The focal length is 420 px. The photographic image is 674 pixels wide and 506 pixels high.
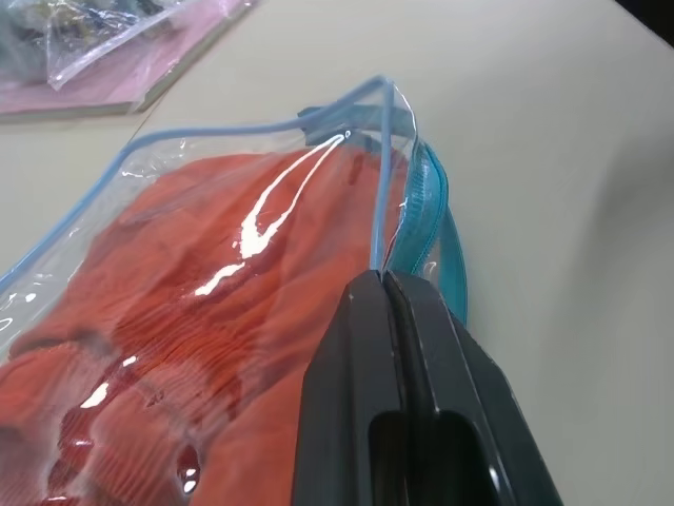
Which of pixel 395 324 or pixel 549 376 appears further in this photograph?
pixel 549 376

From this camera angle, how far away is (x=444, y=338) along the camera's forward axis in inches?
2.60

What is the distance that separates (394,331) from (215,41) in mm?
473

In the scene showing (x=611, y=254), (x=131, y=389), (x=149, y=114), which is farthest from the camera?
(x=149, y=114)

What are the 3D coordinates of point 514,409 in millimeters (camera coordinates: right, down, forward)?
(26, 22, 59)

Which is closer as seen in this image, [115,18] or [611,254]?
[611,254]

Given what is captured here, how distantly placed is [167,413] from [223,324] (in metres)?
0.029

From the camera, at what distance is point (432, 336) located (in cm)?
6.6

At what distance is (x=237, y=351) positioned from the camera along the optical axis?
0.398ft

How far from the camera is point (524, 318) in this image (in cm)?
15.6

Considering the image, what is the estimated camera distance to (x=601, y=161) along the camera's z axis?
0.210 m

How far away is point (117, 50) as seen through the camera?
1.418ft

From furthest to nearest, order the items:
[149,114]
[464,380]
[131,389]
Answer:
[149,114]
[131,389]
[464,380]

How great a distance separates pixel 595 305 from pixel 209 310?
0.460 ft

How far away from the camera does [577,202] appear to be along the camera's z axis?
0.194 meters

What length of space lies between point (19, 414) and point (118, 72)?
1.267 ft

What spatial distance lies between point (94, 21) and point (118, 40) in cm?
2.5

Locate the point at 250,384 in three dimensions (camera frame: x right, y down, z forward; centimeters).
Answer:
(-2.4, 3.6, 11.7)

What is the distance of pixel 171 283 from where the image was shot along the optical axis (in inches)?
5.73

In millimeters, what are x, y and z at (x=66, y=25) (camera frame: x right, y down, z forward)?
(-256, -218, 390)

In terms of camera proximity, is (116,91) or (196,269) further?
(116,91)

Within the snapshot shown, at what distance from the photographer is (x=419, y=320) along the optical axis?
69mm
